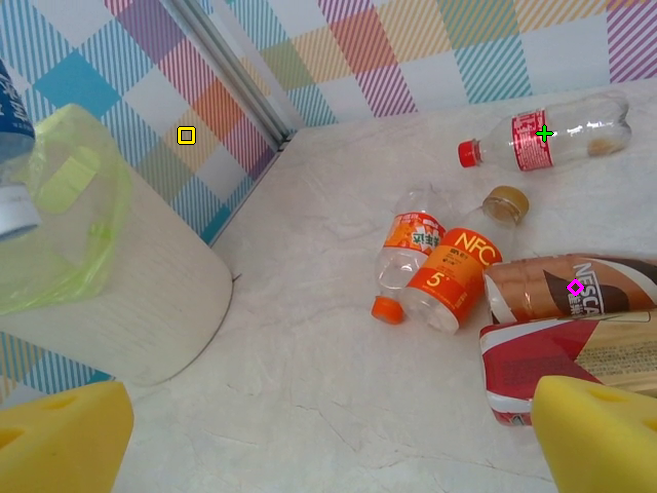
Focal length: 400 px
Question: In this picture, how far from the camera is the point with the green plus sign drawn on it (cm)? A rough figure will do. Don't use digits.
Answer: forty centimetres

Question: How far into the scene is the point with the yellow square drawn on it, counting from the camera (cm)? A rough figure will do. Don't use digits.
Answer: seventy-five centimetres

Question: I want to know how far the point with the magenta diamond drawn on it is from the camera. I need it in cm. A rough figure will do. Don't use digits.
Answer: twenty-nine centimetres

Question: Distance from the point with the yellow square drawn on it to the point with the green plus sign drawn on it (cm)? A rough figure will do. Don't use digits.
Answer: sixty centimetres

